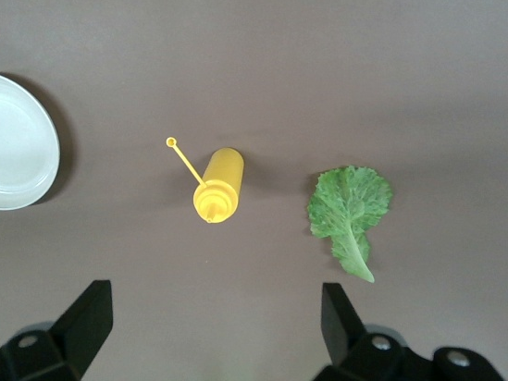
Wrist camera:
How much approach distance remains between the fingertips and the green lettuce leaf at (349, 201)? 32.4 centimetres
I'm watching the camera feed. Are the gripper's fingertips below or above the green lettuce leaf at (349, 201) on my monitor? below
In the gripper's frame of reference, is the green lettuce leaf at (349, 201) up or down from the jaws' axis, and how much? 3.4 centimetres down
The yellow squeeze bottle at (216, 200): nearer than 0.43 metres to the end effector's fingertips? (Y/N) Y
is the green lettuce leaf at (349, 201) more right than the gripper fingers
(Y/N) Y
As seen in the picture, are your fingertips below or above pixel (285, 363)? above
